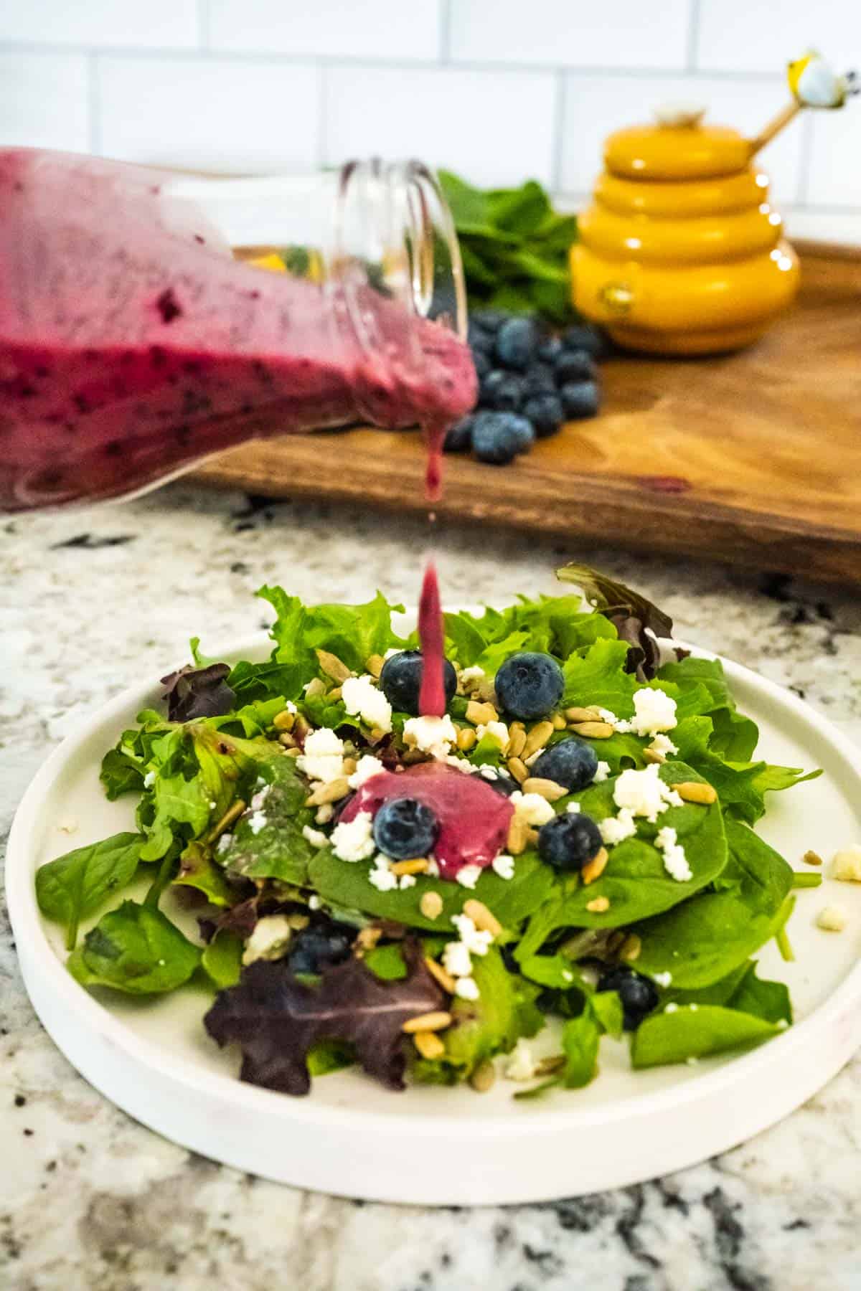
Give the depth of the yellow honey pot relative to the camera. I need it in mm. Return JSON.
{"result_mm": 996}

What is the distance between the camera and the pile of blueberry (mm)? Return JSON.
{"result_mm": 937}

Looking at this photo, what's the depth of the honey pot lid (mm)? Return JSON.
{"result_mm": 1000}

Of the spinach leaf at 452,894 and point 750,274, which is a longer way from the camera? Return JSON.
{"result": "point 750,274"}

Camera-to-point 636,1099 range (mm)? Return JSON.
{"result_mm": 613}

Let me know the depth of point 347,363. I need it in mm. Return JSON.
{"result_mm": 627}

If I'm looking through this camera, how far away is point 196,30 (mm)? Return JSON.
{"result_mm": 1172}

Determine the distance from the spinach leaf at 452,894 to the pile of blueberry at 526,384. I need it in mm. Return JSON.
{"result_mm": 341}

